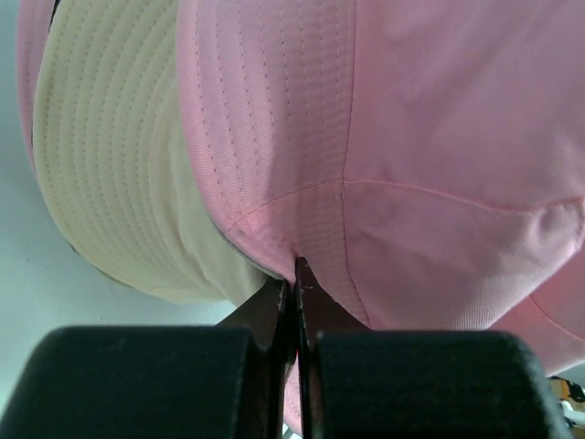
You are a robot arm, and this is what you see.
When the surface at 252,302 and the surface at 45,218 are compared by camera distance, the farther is the surface at 45,218.
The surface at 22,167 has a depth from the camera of 10 in.
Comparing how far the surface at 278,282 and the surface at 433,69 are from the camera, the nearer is the surface at 278,282.
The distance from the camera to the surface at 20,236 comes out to 9 in.
